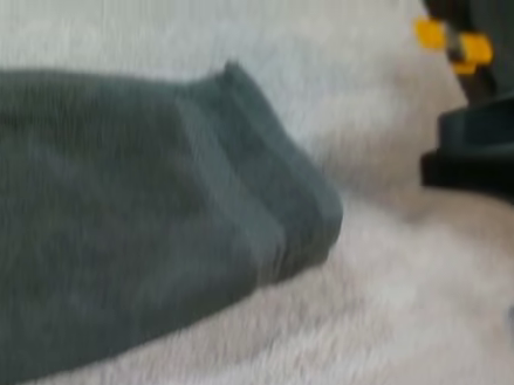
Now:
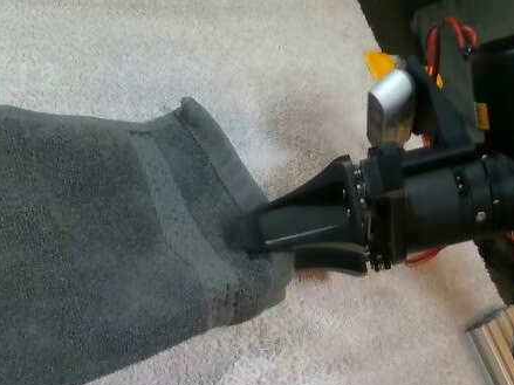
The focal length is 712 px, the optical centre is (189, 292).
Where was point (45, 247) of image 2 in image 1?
[86, 218]
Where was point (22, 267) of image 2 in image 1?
[63, 238]
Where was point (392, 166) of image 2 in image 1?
moved
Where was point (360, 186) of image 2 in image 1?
moved
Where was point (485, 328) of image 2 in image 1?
out of view
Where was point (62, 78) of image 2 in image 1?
[105, 45]
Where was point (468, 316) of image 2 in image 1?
out of view
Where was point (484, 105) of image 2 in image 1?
moved
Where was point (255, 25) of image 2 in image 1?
out of view
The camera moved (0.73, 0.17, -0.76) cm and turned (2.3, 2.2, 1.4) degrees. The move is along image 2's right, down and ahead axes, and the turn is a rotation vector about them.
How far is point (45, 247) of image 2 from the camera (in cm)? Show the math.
Match in image 1: (86, 218)
Lens distortion: small
Corrected for the turn = (86, 218) rotated by (-2.3, -2.2, -1.4) degrees = (57, 249)
Disparity in x = 57 - 45 = 12 px
Pixels from centre = 57 - 189 = -132 px
Depth = (focal length * move right - pixels from centre * move ahead) / disparity = (712 * 0.73 - (-132) * (-0.76)) / 12 = (519.76 - 100.32) / 12 = 419.44 / 12 = 35.0 cm
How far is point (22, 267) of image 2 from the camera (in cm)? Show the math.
Match in image 1: (63, 238)
Lens distortion: small
Corrected for the turn = (63, 238) rotated by (-2.3, -2.2, -1.4) degrees = (34, 270)
Disparity in x = 34 - 22 = 12 px
Pixels from centre = 34 - 189 = -155 px
Depth = (focal length * move right - pixels from centre * move ahead) / disparity = (712 * 0.73 - (-155) * (-0.76)) / 12 = (519.76 - 117.8) / 12 = 401.96 / 12 = 33.5 cm
